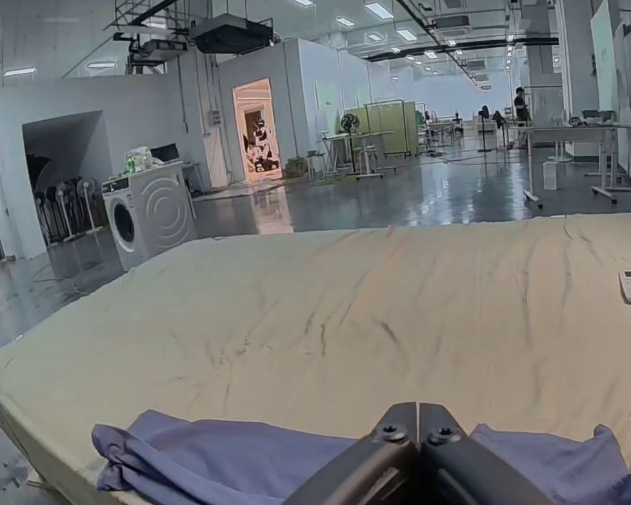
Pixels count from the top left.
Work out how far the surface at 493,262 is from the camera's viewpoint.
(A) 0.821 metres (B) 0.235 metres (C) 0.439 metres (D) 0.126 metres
A

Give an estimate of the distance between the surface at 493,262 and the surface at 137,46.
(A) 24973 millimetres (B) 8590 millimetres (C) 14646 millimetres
B

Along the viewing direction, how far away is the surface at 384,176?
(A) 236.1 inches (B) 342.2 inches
A

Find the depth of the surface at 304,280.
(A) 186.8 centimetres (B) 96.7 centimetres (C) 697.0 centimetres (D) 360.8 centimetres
B

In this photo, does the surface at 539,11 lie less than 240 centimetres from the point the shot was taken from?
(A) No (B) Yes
A

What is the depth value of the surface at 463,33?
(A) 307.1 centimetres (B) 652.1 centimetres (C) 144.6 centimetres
B

